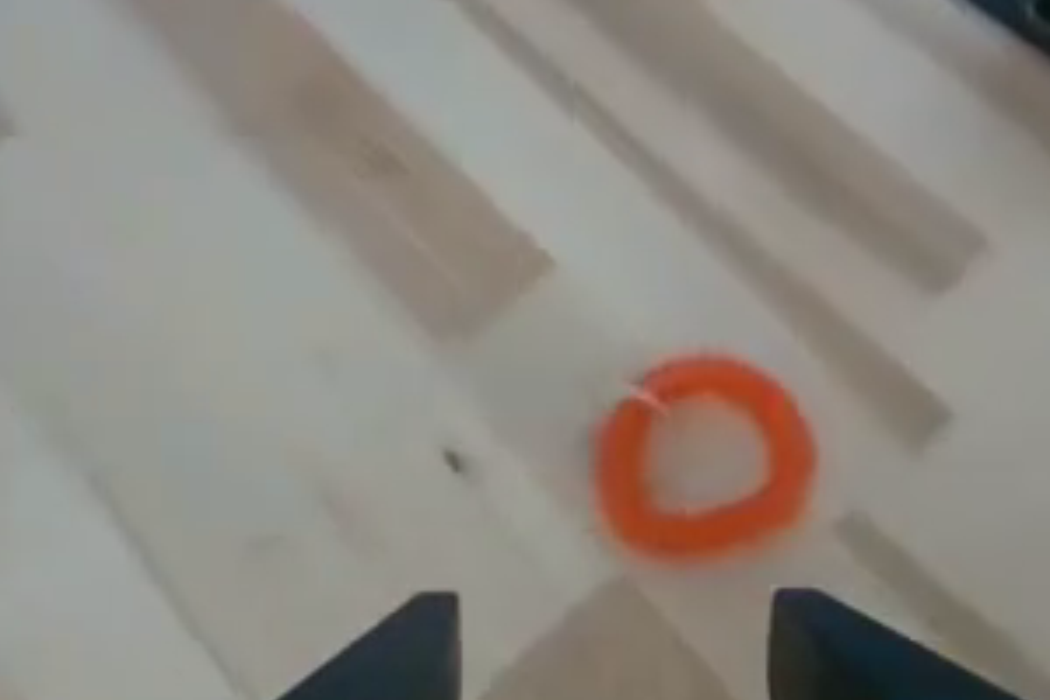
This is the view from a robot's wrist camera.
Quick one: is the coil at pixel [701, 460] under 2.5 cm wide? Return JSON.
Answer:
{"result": false}
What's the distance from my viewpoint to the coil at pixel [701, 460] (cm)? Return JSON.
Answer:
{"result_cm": 29.0}
